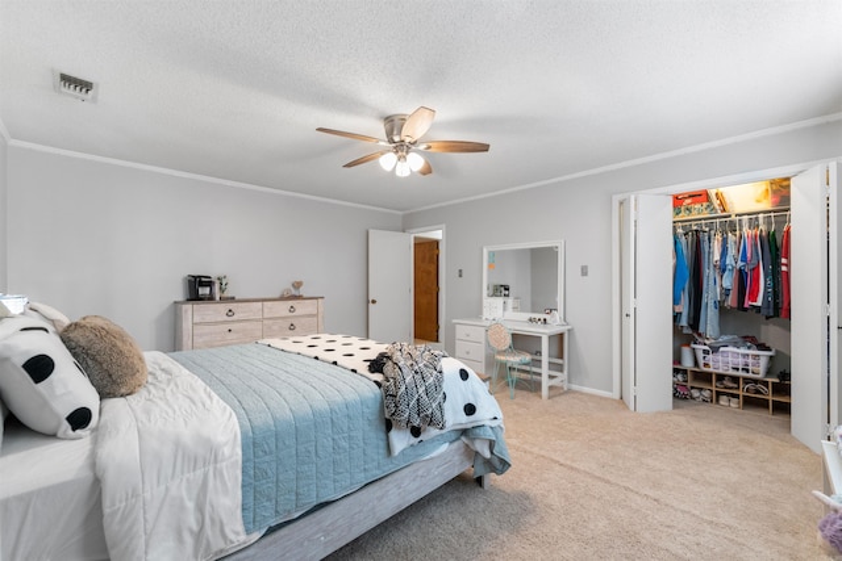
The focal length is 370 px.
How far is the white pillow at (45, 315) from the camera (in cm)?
185.3
